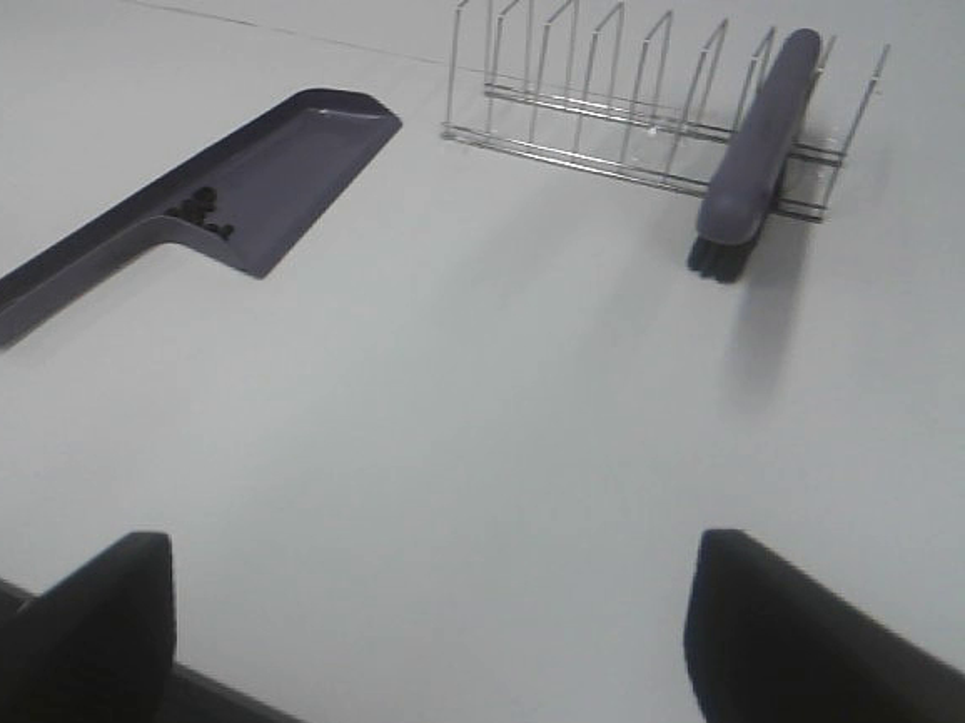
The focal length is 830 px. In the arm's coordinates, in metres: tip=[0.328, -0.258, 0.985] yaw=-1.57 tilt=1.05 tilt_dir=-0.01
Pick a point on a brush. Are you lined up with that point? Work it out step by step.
Brush: pixel (755, 142)
Going straight down, the gripper lands: below the picture
Offset right in the picture: about 0.189 m
Offset up in the picture: about 0.339 m
Picture right, in the arm's axes = (cos(yaw), sin(yaw)) = (cos(-1.57), sin(-1.57)) = (0.001, -1.000)
Picture up, in the arm's axes = (-sin(yaw), cos(yaw)) = (1.000, 0.001)
Move = offset right * picture right + offset up * picture up = 0.189 * (0.001, -1.000) + 0.339 * (1.000, 0.001) = (0.339, -0.189) m
Target = tip + move = (0.328, -0.258) + (0.339, -0.189) = (0.667, -0.447) m
Distance to move = sqrt(0.339^2 + (-0.189)^2) = 0.388 m
Lined up (within 0.02 m)? 0.388 >= 0.02, so no
